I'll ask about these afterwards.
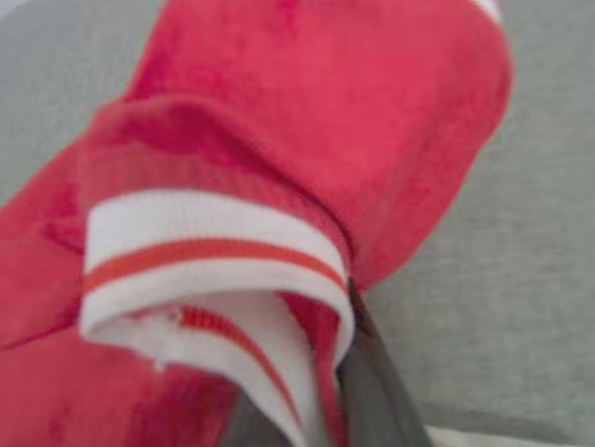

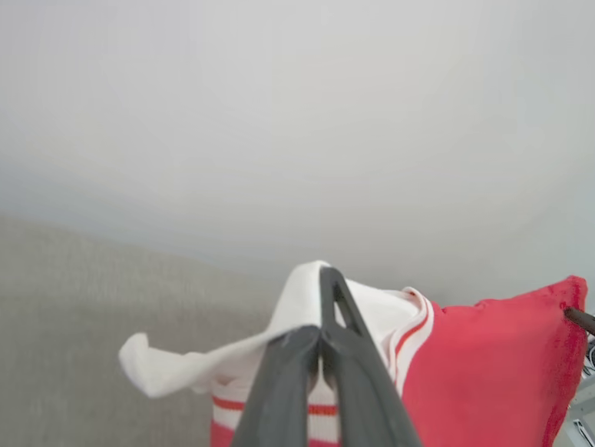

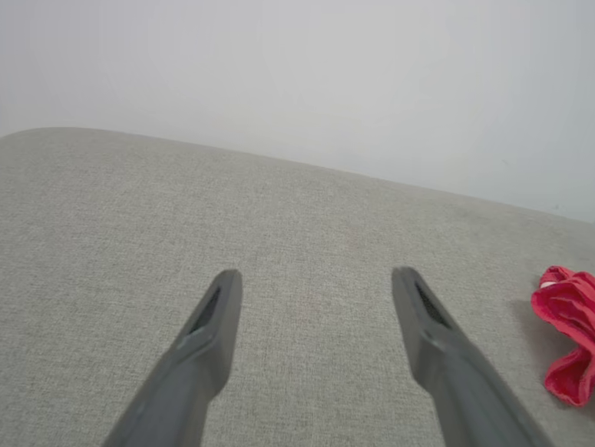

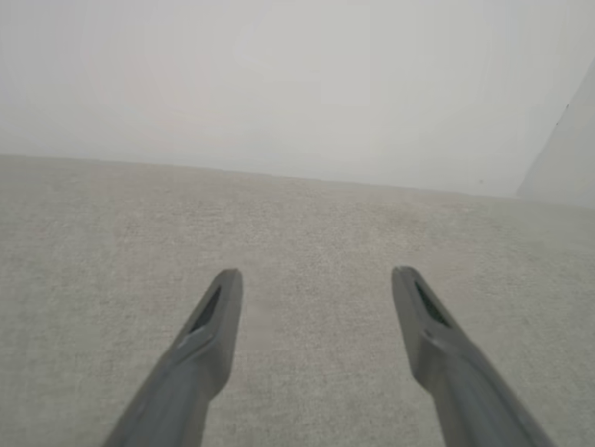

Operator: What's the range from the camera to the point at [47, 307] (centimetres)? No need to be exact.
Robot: 22 centimeters
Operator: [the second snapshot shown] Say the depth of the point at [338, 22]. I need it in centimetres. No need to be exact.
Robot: 35 centimeters
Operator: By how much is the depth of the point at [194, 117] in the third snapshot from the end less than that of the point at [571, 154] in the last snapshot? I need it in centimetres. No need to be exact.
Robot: 35 centimeters
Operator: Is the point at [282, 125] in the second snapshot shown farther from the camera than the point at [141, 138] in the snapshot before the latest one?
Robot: no
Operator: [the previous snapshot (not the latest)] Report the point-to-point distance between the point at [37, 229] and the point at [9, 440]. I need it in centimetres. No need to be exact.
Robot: 17 centimeters
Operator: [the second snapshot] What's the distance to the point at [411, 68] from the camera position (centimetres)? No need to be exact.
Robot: 40 centimeters
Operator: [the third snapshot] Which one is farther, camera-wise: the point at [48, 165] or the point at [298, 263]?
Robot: the point at [48, 165]
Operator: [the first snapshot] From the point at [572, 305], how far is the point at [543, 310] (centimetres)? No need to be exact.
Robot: 1 centimeter
